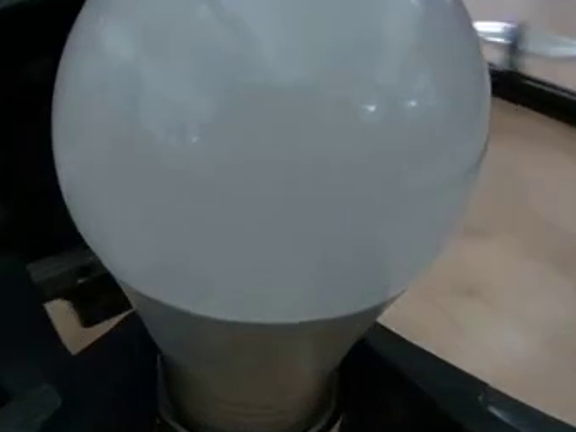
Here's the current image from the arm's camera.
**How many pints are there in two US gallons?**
16 pints

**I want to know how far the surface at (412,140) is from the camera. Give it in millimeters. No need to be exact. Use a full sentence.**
The surface at (412,140) lies at roughly 68mm from the camera.

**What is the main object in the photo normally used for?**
It is normally used to give light when fitted in a powered socket.

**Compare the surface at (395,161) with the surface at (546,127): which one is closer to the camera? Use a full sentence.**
The nearer to the camera, of the surface at (395,161) and the surface at (546,127), is the surface at (395,161).

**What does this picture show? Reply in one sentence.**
It shows a close-up of a light bulb with a frosted white dome, surrounded by dark parts, with a pale brown surface behind it.

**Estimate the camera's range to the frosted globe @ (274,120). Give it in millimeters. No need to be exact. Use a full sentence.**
Along the camera's viewing axis, the frosted globe @ (274,120) is 64mm out.

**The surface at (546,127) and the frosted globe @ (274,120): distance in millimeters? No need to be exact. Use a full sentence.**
The frosted globe @ (274,120) lies at a distance from the surface at (546,127) of about 451mm.

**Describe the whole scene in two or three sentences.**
A bulb with a rounded, milky white top and a tapered lower body fills most of the view. Black parts surround its lower end, and a light brown surface lies to the right. A blurry, shiny silver object is visible in the upper right corner.

